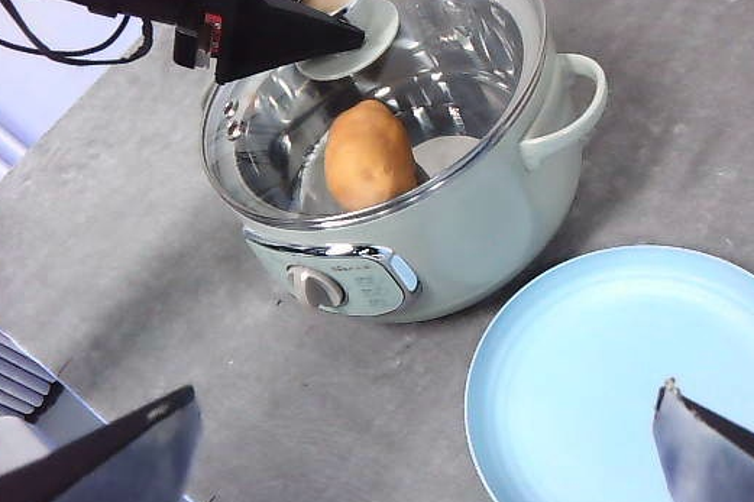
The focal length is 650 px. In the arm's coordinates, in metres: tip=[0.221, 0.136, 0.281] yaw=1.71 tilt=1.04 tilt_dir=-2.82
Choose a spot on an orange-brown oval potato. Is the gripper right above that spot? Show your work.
Orange-brown oval potato: pixel (371, 151)
Where the gripper would land: below the image
Error right in the image ≈ -0.091 m
Error up in the image ≈ 0.272 m
Image right, in the arm's axes = (cos(yaw), sin(yaw)) = (cos(1.71), sin(1.71)) = (-0.139, 0.990)
Image up, in the arm's axes = (-sin(yaw), cos(yaw)) = (-0.990, -0.139)
Move = error right × image right + error up × image up = -0.091 × (-0.139, 0.990) + 0.272 × (-0.990, -0.139) = (-0.257, -0.128) m
Goal = tip + move = (0.221, 0.136) + (-0.257, -0.128) = (-0.036, 0.008) m
Length of the move = √((-0.257)² + (-0.128)²) = 0.287 m
Lined up (within 0.02 m)? 0.287 ≥ 0.02, so no
